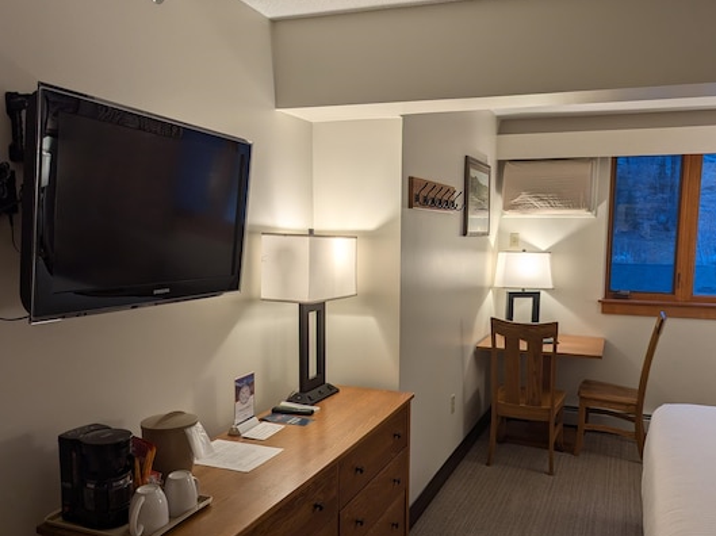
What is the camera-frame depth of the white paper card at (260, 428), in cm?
223.2
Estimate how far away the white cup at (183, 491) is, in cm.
156.2
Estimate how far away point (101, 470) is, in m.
1.480
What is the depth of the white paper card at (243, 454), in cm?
199.1
